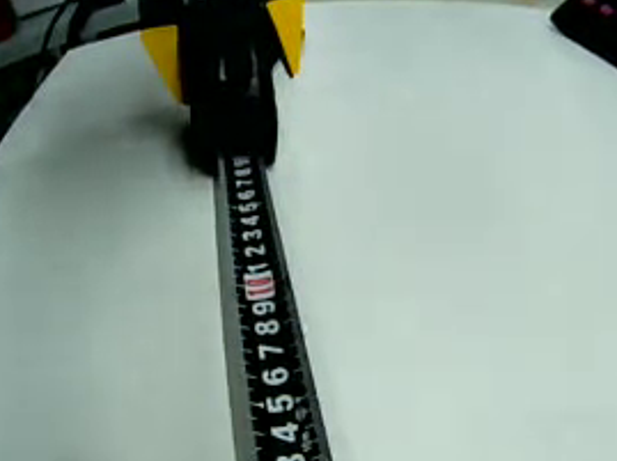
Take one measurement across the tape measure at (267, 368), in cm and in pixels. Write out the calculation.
Actual size ≈ 2.5 cm
Edge pixels: (231, 377), (307, 360)
Size in pixels = √((307 - 231)² + (377 - 360)²) = 78 px
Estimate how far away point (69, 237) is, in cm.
22.8
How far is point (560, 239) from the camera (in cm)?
20.2
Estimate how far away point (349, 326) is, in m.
0.18
